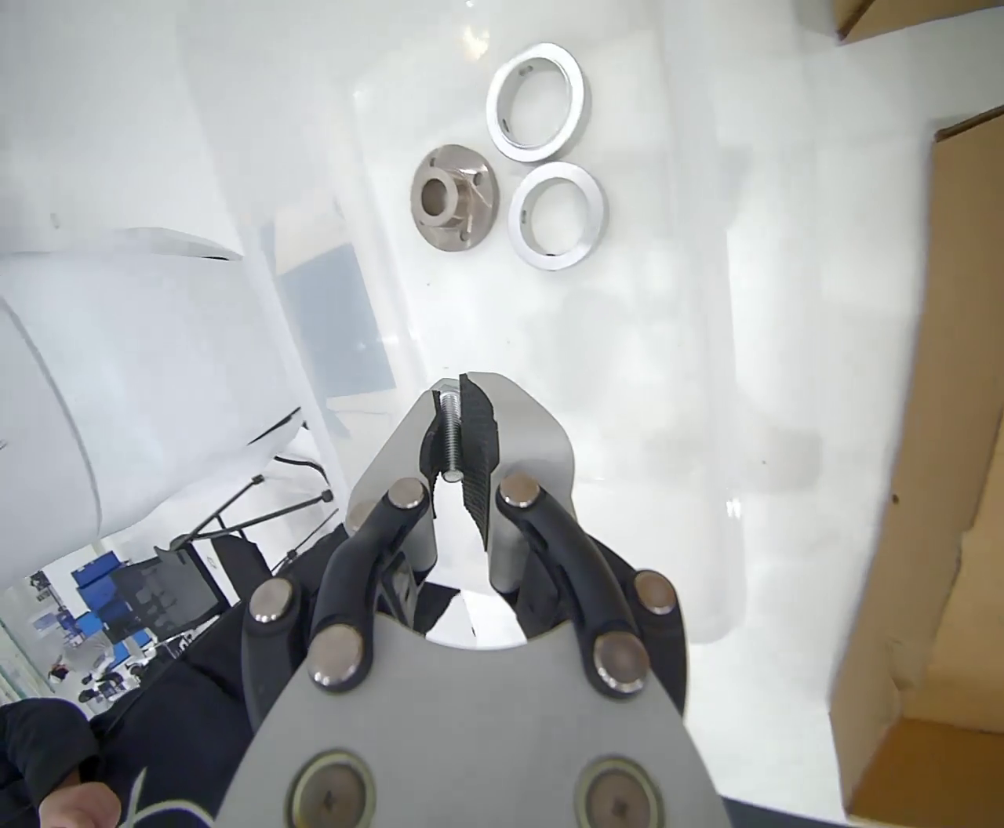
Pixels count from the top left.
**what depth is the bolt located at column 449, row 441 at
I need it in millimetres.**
124 millimetres

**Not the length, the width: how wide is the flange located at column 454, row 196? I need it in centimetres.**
4.9 centimetres

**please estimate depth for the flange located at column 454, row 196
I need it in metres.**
0.193 metres

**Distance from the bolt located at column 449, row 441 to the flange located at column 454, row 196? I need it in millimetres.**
139 millimetres

